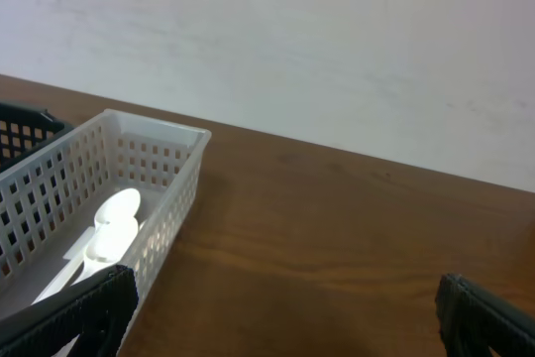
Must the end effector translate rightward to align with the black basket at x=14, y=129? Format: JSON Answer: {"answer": false}
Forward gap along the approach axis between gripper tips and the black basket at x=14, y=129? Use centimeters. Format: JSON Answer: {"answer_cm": 26.0}
